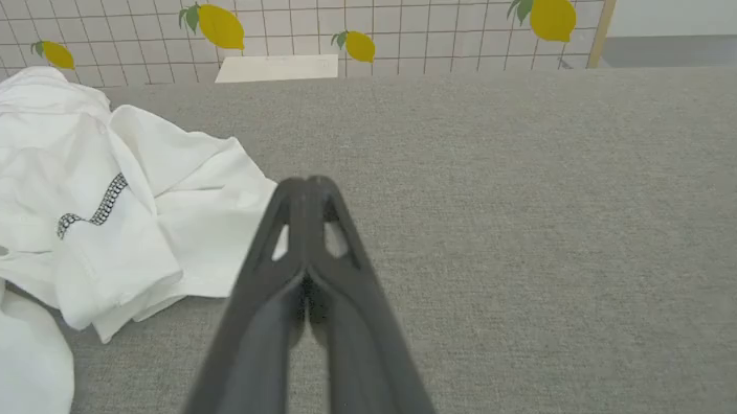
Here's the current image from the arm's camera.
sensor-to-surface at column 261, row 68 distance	91.1 centimeters
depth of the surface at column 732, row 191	32.7 centimeters
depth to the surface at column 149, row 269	22.9 centimeters
